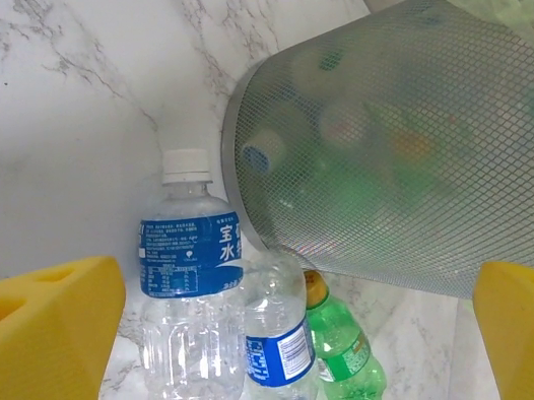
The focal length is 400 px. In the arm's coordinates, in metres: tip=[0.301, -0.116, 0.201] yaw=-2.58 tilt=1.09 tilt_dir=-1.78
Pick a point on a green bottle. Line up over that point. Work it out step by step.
Green bottle: at (350, 374)
Spot straight below the gripper: (11, 243)
Gap right in the image ≈ 0.256 m
Gap up in the image ≈ -0.119 m
Image right, in the arm's axes = (cos(yaw), sin(yaw)) = (cos(-2.58), sin(-2.58)) = (-0.846, -0.533)
Image up, in the arm's axes = (-sin(yaw), cos(yaw)) = (0.533, -0.846)
Move = gap right * image right + gap up * image up = 0.256 * (-0.846, -0.533) + (-0.119) * (0.533, -0.846) = (-0.280, -0.036) m
Goal = tip + move = (0.301, -0.116) + (-0.280, -0.036) = (0.021, -0.152) m
Distance to move = sqrt((-0.280)^2 + (-0.036)^2) = 0.282 m
Lined up before moving (within 0.02 m)? 0.282 >= 0.02, so no
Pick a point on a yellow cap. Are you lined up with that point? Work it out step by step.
Yellow cap: at (317, 287)
Spot straight below the gripper: (11, 243)
Gap right in the image ≈ 0.218 m
Gap up in the image ≈ -0.042 m
Image right, in the arm's axes = (cos(yaw), sin(yaw)) = (cos(-2.58), sin(-2.58)) = (-0.846, -0.533)
Image up, in the arm's axes = (-sin(yaw), cos(yaw)) = (0.533, -0.846)
Move = gap right * image right + gap up * image up = 0.218 * (-0.846, -0.533) + (-0.042) * (0.533, -0.846) = (-0.207, -0.081) m
Goal = tip + move = (0.301, -0.116) + (-0.207, -0.081) = (0.094, -0.197) m
Distance to move = sqrt((-0.207)^2 + (-0.081)^2) = 0.222 m
Lined up (within 0.02 m)? 0.222 >= 0.02, so no
